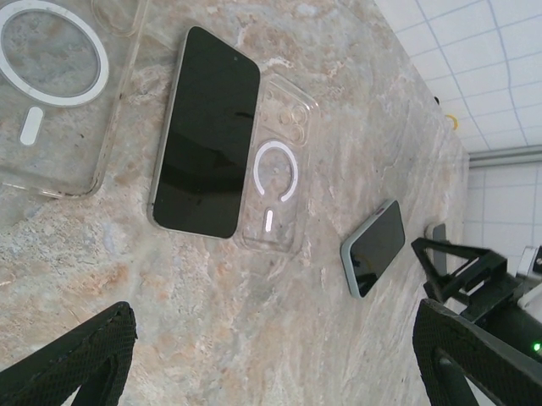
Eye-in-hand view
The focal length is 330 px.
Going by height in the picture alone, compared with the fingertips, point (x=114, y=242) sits higher.
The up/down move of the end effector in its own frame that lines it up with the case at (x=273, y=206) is 6.6 cm down.
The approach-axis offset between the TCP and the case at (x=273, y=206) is 19.4 cm.
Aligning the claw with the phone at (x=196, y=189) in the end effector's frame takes 5.3 cm left and 2.5 cm down.
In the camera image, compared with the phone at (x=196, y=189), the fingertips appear lower.
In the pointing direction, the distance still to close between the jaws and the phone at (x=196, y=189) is 14.1 cm.
